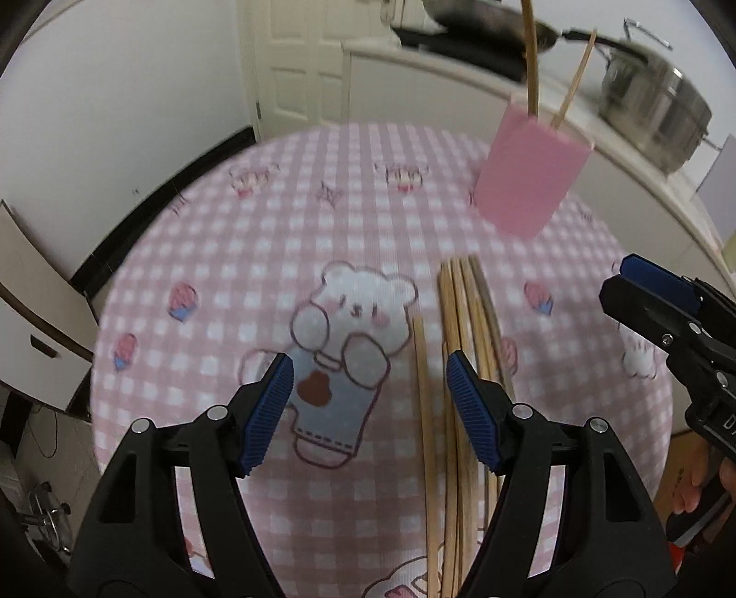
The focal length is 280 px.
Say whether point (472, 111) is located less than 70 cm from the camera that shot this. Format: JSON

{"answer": true}

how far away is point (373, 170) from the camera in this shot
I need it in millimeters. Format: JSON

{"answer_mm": 267}

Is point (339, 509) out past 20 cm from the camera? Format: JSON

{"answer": false}

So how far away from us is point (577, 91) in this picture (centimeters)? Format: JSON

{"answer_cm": 52.0}

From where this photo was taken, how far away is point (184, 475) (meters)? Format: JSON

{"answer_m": 0.115}

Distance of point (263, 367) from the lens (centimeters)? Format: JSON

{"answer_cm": 16.0}

